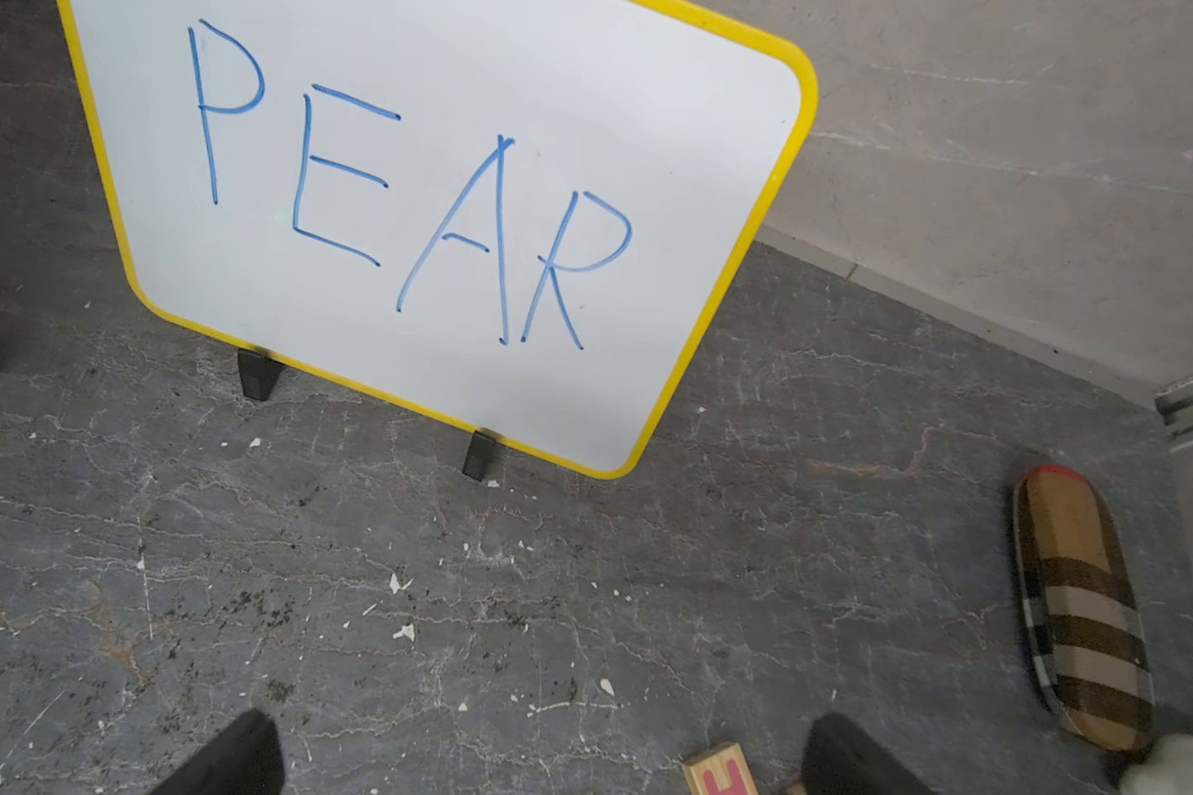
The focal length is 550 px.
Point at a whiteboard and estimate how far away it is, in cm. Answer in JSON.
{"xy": [447, 156], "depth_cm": 23.4}
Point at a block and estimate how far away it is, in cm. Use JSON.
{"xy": [722, 785], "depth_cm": 28.0}
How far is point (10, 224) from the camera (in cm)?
34.2
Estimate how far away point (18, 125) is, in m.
0.370
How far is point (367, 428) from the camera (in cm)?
33.2
